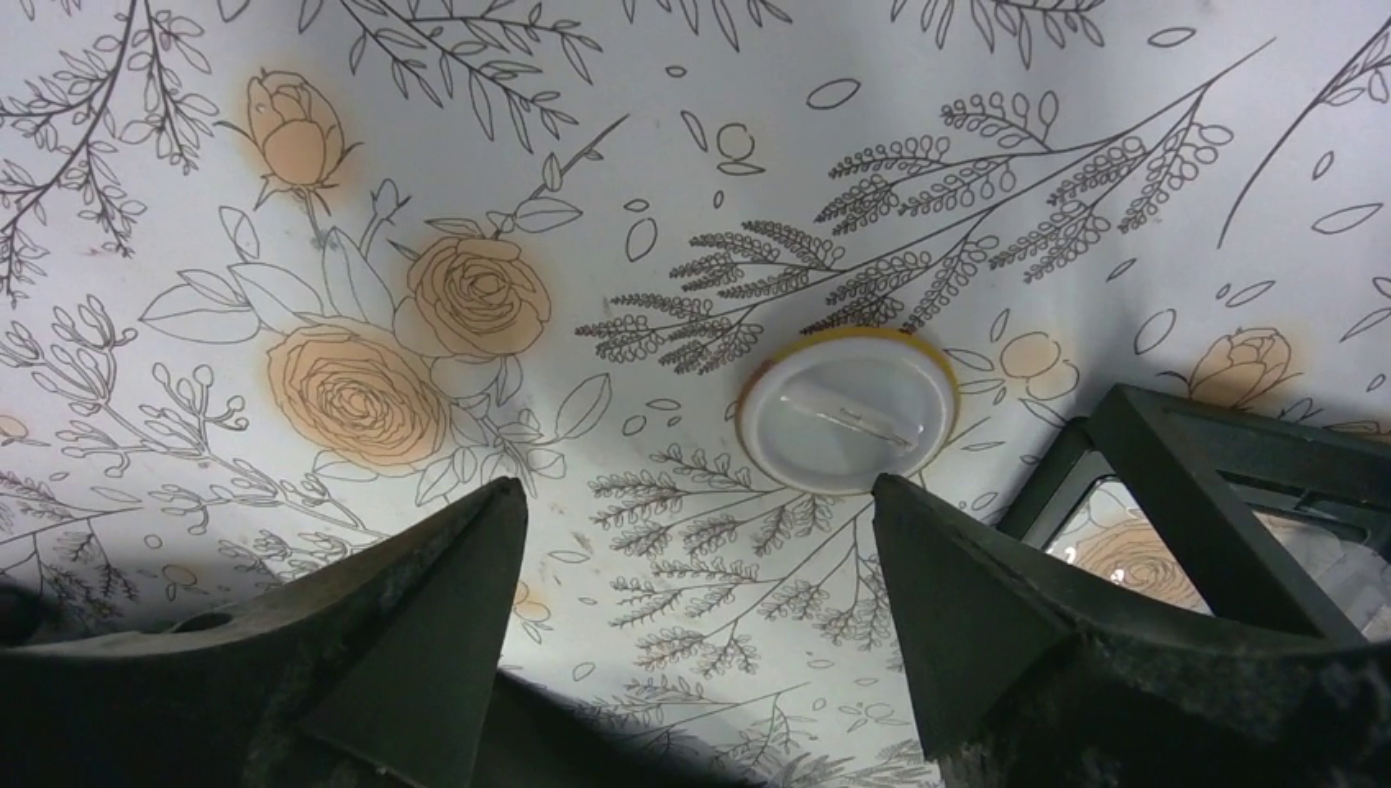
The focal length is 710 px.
### Does the brooch near <847, 411> measure less than 0.03 m from side to side?
no

### How far does the brooch near <847, 411> lie from the point of view of this shot, in m?
0.138 m

